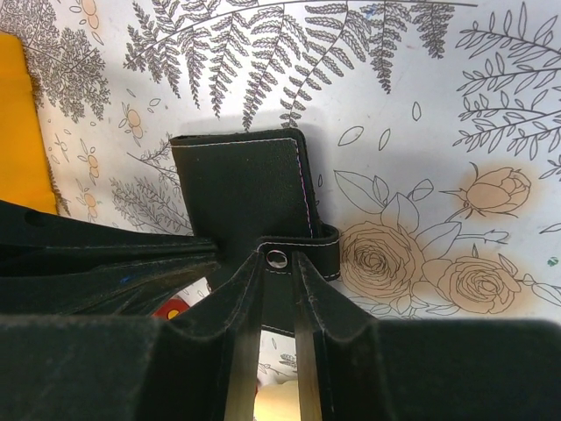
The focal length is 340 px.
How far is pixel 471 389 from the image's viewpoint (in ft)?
0.10

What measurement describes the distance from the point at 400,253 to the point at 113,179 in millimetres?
187

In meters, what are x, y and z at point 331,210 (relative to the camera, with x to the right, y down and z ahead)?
(0.023, -0.001, 0.155)

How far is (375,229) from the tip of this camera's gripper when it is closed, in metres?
0.04

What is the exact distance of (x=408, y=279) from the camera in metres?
0.15

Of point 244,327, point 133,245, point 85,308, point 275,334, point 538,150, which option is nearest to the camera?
point 244,327

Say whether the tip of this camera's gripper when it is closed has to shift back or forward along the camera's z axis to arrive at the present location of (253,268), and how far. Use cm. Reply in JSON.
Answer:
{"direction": "back", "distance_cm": 2.9}

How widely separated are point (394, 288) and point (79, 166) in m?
0.23

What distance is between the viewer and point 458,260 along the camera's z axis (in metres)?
0.14

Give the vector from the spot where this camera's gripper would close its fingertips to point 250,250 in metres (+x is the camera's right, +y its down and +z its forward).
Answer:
(-0.014, -0.002, 0.021)

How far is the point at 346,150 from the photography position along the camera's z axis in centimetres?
14.0

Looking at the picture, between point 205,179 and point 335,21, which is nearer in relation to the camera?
point 335,21

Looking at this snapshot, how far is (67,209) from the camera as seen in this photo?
0.28 m

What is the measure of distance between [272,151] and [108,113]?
0.12 meters

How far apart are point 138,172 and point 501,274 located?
0.651ft

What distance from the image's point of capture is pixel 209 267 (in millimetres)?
175

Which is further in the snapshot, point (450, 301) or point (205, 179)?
point (205, 179)

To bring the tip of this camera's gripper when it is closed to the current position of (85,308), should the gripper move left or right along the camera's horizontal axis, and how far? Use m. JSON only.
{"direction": "left", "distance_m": 0.073}

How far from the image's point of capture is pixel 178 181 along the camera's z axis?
19.8 centimetres

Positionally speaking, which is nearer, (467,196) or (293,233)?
(467,196)

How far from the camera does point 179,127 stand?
0.594 ft

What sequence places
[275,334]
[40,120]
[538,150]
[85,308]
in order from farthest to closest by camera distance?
[40,120]
[275,334]
[85,308]
[538,150]

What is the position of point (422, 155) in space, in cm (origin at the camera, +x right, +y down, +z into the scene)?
(5.2, -2.2, 12.6)

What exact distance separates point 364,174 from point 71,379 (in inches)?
4.96

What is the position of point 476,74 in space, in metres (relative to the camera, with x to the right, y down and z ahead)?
(0.062, -0.045, 0.108)

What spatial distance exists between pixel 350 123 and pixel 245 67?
2.05 inches

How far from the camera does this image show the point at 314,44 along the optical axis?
0.425 feet
